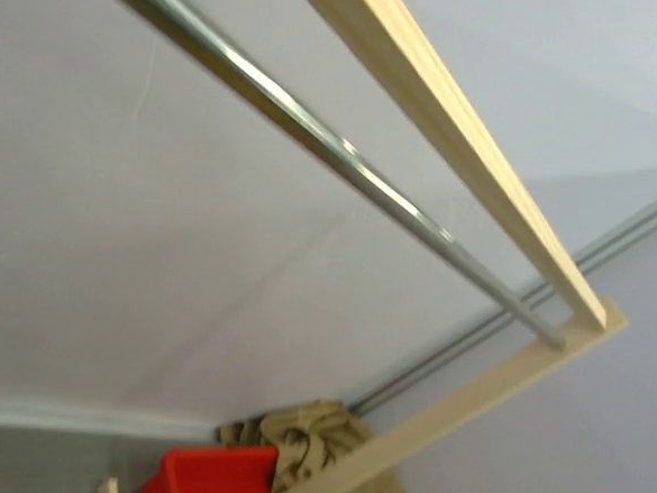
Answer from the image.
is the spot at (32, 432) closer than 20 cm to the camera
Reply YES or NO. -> NO
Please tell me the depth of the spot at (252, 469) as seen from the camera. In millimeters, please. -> 590 mm
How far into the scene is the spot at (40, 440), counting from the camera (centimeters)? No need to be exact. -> 48 cm
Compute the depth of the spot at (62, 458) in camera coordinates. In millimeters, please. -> 494 mm
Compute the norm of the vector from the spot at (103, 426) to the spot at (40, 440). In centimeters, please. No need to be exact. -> 6 cm
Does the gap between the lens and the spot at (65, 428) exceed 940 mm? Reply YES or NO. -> NO
